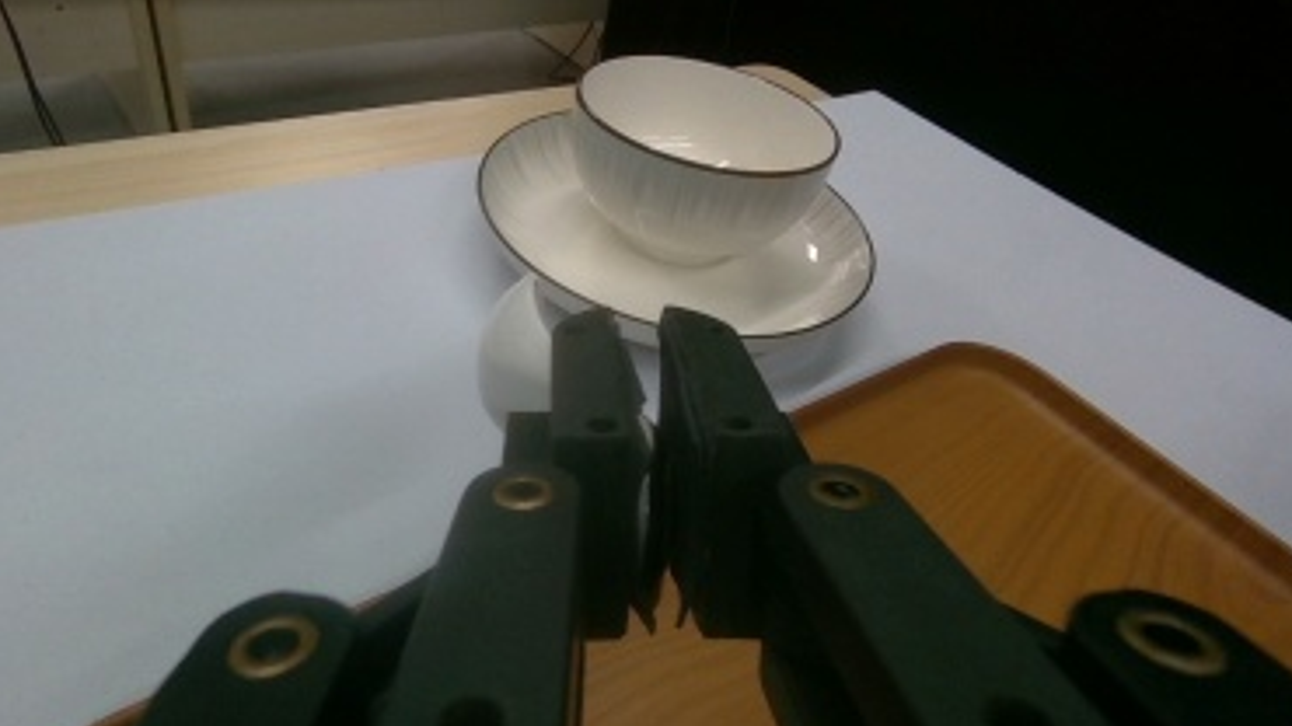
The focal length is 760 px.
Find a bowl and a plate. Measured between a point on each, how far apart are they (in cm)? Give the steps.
Bowl: at (749, 176), depth: about 28.1 cm
Plate: at (783, 291), depth: about 34.0 cm
Gap in the image plane: about 5.0 cm
Depth gap = 34.0 - 28.1 = 5.9 cm
Straight-line distance = sqrt(gap in the image plane^2 + depth gap^2) = sqrt(5.0^2 + 5.9^2) = 7.7 cm
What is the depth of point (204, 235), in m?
0.319
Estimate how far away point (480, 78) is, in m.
2.050
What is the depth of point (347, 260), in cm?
32.2
